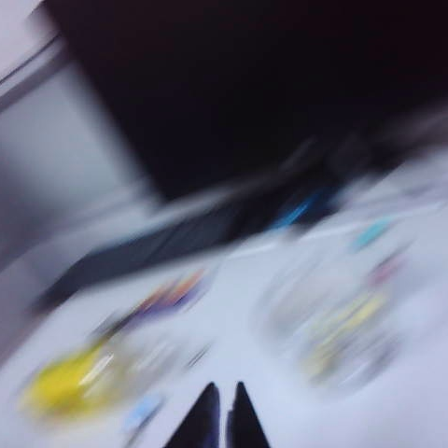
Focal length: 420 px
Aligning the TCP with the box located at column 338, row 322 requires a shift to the right.
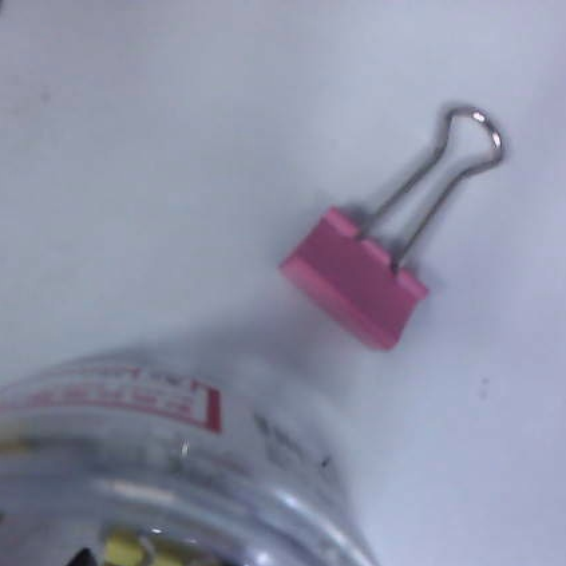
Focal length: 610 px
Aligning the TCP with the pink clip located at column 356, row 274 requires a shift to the right.
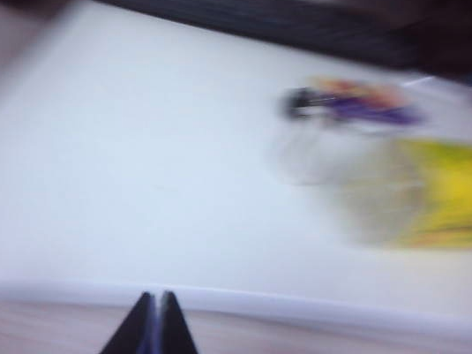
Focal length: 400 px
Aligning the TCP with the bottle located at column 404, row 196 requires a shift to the right.
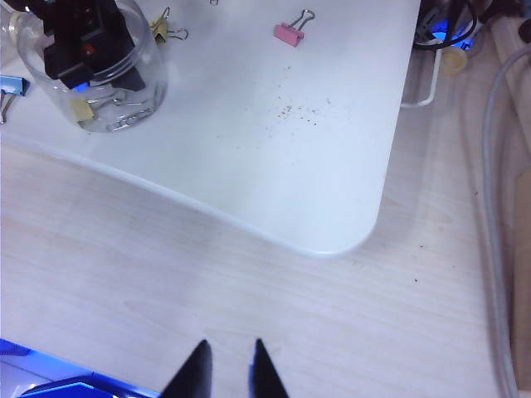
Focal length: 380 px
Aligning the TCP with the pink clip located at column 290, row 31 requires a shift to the right.
